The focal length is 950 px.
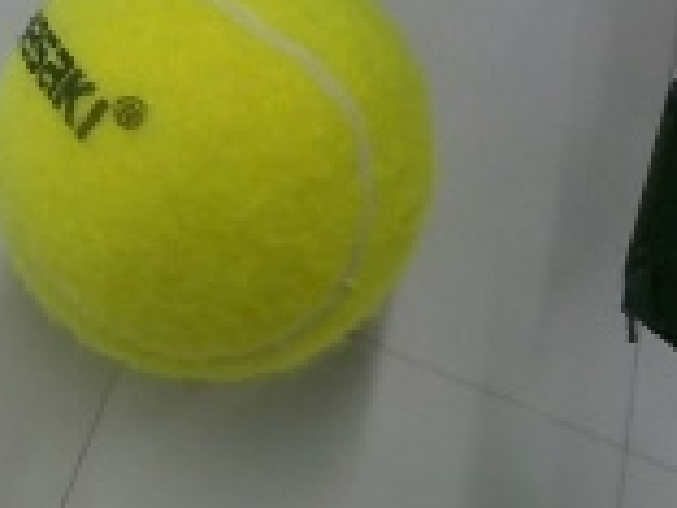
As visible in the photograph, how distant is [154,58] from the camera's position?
0.370ft

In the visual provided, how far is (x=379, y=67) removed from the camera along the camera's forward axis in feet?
0.41

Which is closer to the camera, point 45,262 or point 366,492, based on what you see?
point 45,262

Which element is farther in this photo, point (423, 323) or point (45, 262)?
point (423, 323)

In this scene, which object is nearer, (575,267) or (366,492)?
(366,492)

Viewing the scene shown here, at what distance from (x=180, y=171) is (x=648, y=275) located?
52 millimetres

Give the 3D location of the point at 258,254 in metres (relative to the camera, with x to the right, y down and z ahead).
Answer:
(-0.010, 0.000, 0.117)

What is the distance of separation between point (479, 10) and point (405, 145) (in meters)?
0.11

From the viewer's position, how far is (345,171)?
4.73 inches

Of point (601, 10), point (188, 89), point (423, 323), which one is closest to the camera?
point (188, 89)

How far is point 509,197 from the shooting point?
0.20 meters

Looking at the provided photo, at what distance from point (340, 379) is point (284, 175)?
0.07 m

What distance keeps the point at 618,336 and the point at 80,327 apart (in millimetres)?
114

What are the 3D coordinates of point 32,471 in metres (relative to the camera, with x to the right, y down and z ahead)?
(-0.050, 0.035, 0.148)

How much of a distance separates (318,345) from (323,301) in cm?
1.2

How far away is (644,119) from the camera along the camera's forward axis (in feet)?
0.74

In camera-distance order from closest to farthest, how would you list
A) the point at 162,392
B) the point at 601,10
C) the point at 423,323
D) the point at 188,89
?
the point at 188,89, the point at 162,392, the point at 423,323, the point at 601,10

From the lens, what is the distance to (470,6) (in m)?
0.22

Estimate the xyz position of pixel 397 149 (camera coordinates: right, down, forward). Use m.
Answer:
(0.007, -0.014, 0.127)

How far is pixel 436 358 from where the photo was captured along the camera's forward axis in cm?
18.3

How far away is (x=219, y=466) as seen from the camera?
160 mm

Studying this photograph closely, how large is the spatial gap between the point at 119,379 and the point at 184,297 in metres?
0.05

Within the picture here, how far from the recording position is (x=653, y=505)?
0.19 m
